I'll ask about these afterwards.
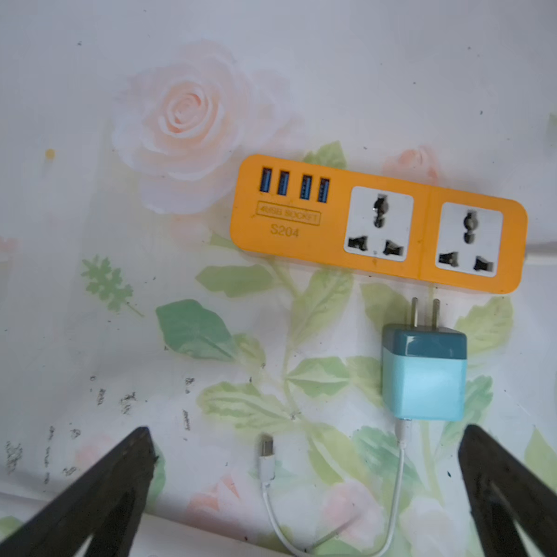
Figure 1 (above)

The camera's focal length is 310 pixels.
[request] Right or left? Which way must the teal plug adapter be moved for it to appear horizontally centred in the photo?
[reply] left
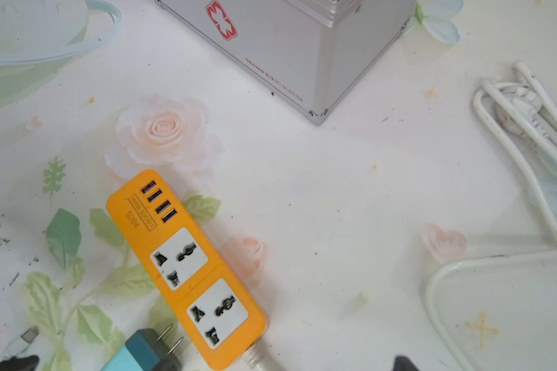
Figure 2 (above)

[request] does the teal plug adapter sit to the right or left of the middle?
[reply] left
